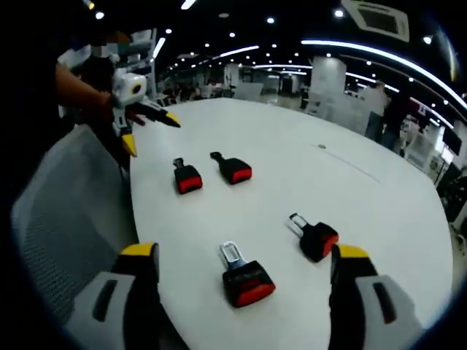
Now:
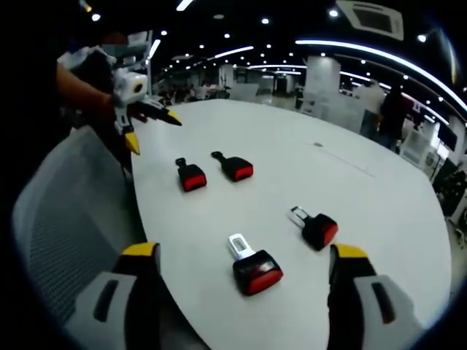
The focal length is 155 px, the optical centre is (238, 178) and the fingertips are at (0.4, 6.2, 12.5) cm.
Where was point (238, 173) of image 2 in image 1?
[235, 175]
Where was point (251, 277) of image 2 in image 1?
[241, 289]
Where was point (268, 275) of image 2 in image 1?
[258, 288]
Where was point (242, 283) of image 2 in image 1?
[231, 294]
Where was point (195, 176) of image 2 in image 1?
[190, 178]
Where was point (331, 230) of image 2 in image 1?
[331, 240]
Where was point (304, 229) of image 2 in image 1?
[302, 238]
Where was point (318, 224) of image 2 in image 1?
[317, 234]
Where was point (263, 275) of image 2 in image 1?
[254, 287]
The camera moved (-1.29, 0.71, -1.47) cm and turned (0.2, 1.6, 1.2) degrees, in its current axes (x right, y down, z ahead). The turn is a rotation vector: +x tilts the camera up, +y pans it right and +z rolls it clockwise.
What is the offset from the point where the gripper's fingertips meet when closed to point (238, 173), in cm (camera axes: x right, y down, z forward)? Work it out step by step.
Match in image 1: (235, 175)
Lens distortion: small
Without the rotation = (235, 175) rotated by (-0.2, -1.6, -1.2) degrees = (231, 176)
Shift in x = 231 − 238 = -7 px, too small to triangulate
Depth ≈ 31.7 cm
Right of the camera ≈ -0.1 cm
Down from the camera ≈ -1.2 cm
Offset = (right, down, depth) − fingertips = (-0.1, -1.2, 31.7) − (0.4, 6.2, 12.5) = (-0.5, -7.4, 19.2) cm
Between the fingers? no
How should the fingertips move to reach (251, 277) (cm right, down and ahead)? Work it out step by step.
Match in image 1: (241, 289)
Lens distortion: too large to triangulate
Depth ≈ 14.2 cm
Right of the camera ≈ 1.4 cm
Down from the camera ≈ 10.6 cm
Offset = (right, down, depth) − fingertips = (1.4, 10.6, 14.2) − (0.4, 6.2, 12.5) = (1.0, 4.4, 1.7) cm
Between the fingers? no
